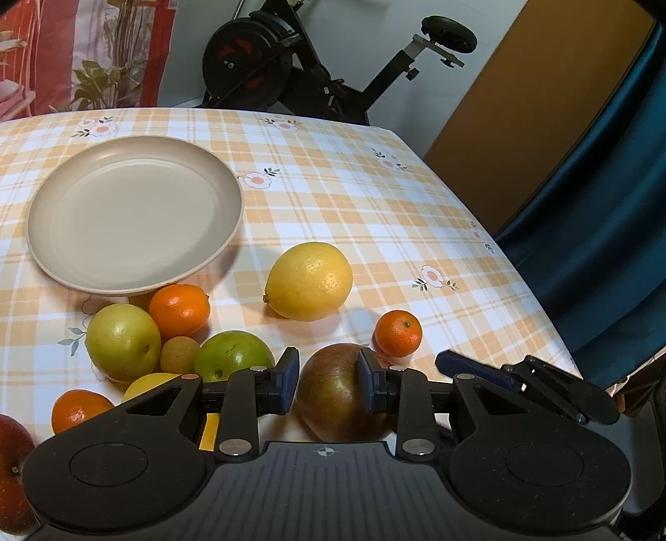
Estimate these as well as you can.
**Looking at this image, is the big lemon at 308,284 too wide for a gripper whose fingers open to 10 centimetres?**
No

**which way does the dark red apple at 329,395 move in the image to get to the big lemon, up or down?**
Up

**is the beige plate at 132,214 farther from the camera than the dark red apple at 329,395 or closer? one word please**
Farther

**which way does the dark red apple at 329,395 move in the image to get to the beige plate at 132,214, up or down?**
Up

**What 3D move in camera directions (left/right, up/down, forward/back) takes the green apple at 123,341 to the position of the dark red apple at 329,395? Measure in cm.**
Right by 11.0 centimetres, down by 2.4 centimetres, forward by 0.5 centimetres

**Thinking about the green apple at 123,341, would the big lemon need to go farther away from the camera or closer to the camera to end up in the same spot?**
Closer

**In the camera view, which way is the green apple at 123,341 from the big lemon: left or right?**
Left

